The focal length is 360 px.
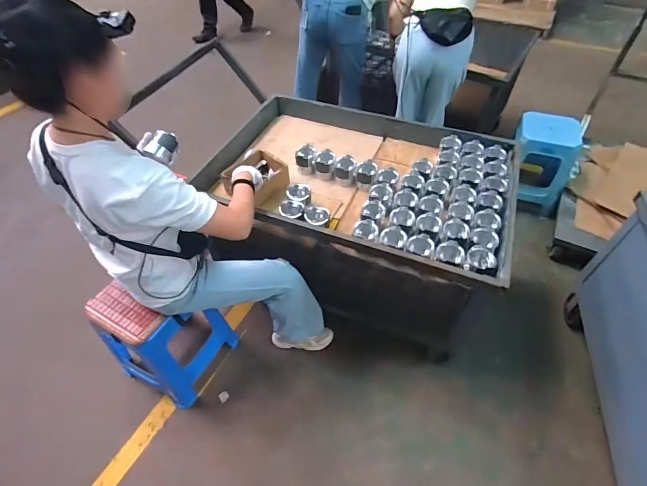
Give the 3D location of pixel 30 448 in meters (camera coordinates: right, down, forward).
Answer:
(-1.228, 0.862, 1.526)

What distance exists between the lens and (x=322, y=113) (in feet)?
5.34

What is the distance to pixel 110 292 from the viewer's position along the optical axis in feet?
4.03

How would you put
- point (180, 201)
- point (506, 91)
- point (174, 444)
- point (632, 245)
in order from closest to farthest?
point (180, 201)
point (632, 245)
point (174, 444)
point (506, 91)

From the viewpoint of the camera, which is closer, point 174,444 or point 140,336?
point 140,336

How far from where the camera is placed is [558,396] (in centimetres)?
136.6

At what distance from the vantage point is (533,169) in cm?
234.6

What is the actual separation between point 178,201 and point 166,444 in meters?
1.01

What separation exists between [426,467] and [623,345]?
0.77m

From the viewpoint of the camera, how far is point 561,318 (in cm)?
159.8

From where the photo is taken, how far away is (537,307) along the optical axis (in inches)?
58.35

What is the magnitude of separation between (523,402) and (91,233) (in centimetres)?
153.8

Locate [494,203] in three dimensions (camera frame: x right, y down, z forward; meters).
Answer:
(0.566, -0.131, 1.208)

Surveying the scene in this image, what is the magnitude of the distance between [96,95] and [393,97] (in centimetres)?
147.7

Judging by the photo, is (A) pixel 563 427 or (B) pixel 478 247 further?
(A) pixel 563 427

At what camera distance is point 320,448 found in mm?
1317

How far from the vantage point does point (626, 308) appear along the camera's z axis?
1.19m

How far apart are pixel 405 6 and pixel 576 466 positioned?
6.255 feet

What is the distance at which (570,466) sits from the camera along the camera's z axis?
123.6 cm

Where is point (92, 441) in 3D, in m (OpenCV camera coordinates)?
(-1.032, 0.884, 1.628)

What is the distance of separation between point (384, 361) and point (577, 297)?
2.744ft

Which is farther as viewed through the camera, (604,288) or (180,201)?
(604,288)

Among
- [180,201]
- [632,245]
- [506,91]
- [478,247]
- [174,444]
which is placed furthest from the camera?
[506,91]
